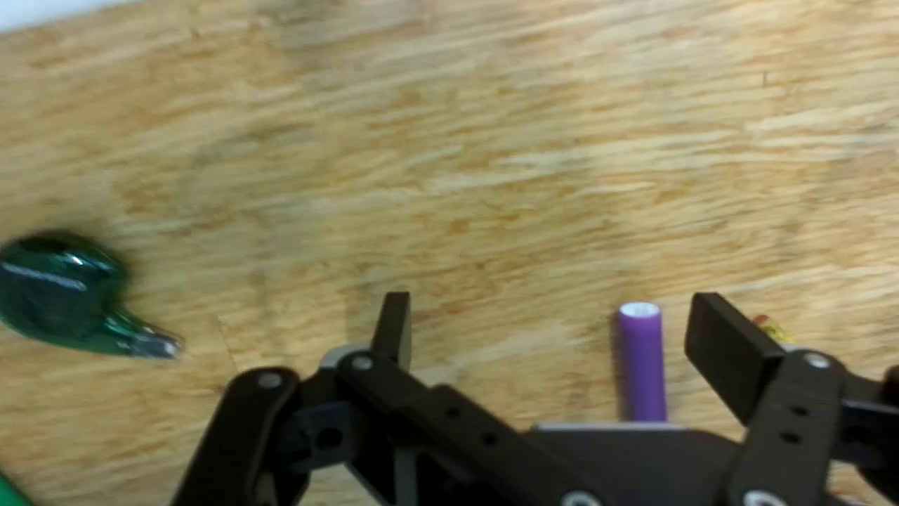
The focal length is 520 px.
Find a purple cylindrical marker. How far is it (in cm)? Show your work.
Position in the image: (638, 313)
Edge pixels: (623, 363), (663, 360)
Span in pixels = √((663 - 623)² + (363 - 360)²) = 40 px
Physical span ≈ 1.8 cm
Distance from the camera = focal length · physical span / span in pixels = 520 · 1.8 / 40 = 23.4 cm
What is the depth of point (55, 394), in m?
0.269
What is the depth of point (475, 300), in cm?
24.3
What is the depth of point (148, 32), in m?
0.217
